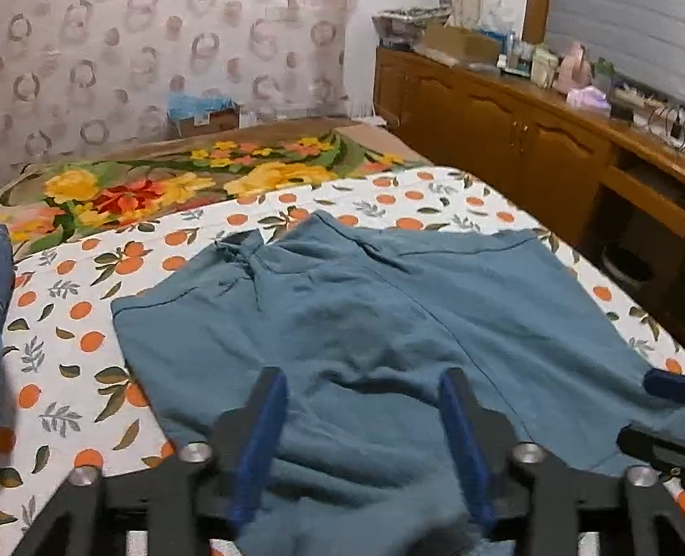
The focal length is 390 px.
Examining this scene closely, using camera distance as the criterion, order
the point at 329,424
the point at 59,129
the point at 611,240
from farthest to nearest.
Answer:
the point at 59,129 > the point at 611,240 > the point at 329,424

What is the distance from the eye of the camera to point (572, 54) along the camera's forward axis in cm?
120.9

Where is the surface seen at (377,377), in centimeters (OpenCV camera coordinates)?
(1.9, 5.6, 21.8)

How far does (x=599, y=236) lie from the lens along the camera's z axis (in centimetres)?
124.5

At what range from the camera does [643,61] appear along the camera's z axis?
106.8cm

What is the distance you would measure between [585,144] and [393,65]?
120.6cm

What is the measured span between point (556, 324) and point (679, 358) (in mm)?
134

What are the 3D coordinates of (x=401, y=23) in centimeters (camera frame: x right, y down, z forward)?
(29.5, -134.0, 176.1)

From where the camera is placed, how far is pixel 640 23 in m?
1.00

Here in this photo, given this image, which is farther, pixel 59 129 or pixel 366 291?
pixel 59 129

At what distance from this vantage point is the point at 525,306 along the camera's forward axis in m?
0.28

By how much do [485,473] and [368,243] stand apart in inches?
10.25

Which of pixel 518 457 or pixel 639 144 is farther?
pixel 639 144

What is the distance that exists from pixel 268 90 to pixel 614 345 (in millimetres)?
1994

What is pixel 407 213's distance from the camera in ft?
1.25

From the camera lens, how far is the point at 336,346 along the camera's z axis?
235 millimetres

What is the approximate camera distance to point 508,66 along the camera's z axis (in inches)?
59.74

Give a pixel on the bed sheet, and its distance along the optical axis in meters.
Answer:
[71, 364], 0.222 meters
